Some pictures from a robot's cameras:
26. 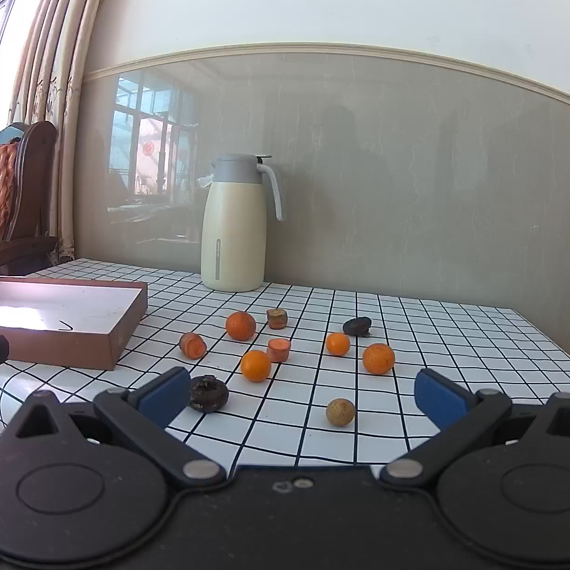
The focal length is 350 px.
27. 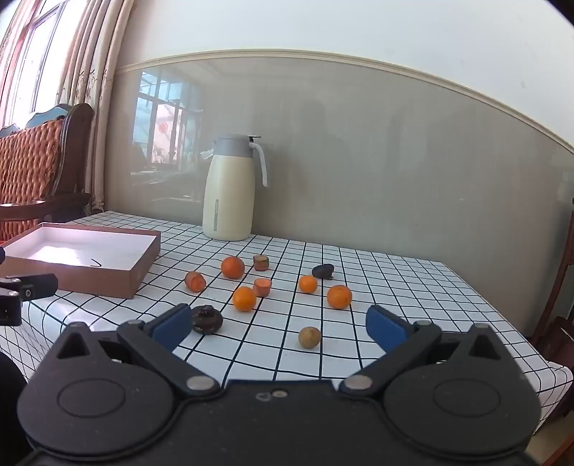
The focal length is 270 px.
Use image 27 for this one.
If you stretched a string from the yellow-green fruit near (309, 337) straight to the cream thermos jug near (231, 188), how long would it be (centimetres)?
44.6

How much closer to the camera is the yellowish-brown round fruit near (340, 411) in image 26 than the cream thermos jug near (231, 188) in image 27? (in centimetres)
34.5

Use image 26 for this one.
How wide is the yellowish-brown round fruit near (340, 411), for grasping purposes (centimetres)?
2.6

